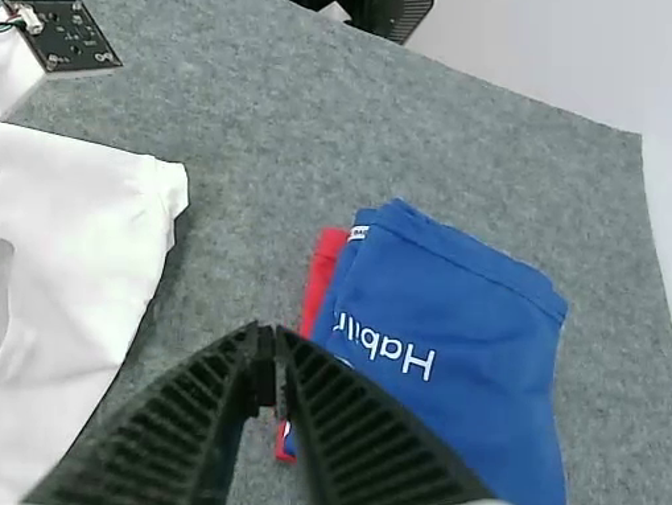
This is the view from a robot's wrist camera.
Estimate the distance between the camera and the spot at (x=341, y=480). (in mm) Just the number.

90

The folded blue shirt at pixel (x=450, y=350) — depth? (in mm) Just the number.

396

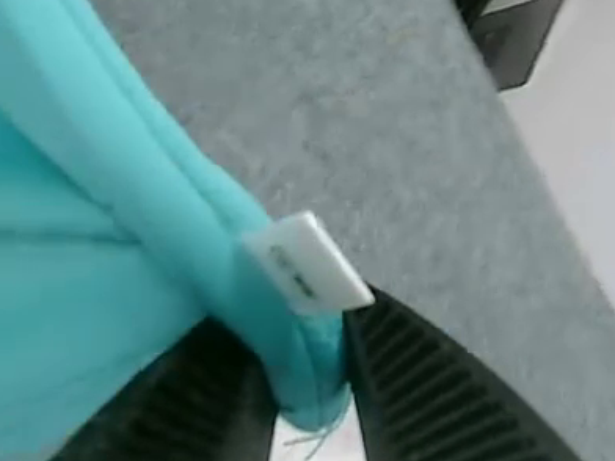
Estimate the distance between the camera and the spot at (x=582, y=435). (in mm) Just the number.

552

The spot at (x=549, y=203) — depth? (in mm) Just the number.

543

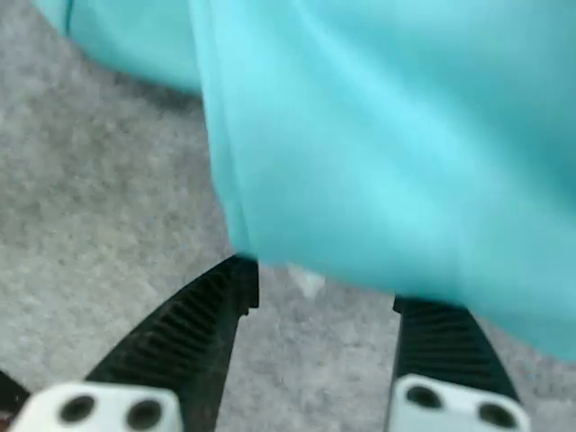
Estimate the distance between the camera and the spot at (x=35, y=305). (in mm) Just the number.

199

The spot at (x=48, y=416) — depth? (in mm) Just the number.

69

